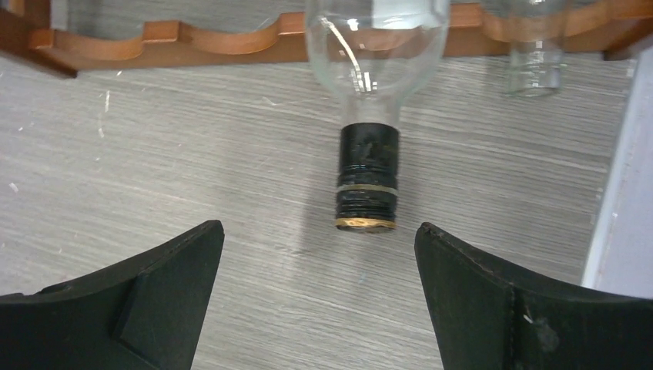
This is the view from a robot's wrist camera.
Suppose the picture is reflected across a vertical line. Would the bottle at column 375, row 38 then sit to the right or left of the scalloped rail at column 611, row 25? Right.
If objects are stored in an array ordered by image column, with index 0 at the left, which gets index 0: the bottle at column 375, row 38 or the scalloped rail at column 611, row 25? The bottle.
